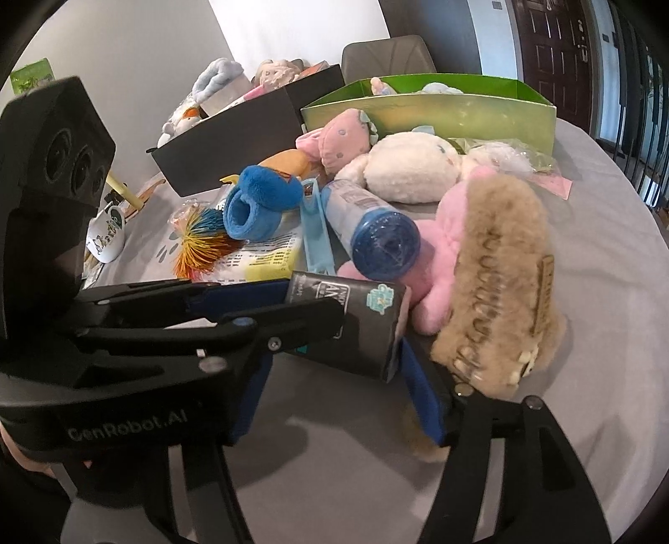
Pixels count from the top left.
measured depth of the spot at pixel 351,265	14.5 centimeters
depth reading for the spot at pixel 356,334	11.0 centimeters
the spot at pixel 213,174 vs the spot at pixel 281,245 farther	the spot at pixel 213,174
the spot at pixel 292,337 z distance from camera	8.6 centimeters
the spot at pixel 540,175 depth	17.7 centimeters
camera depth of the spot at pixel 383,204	11.9 centimeters
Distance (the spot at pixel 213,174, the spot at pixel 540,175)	42.8 centimeters
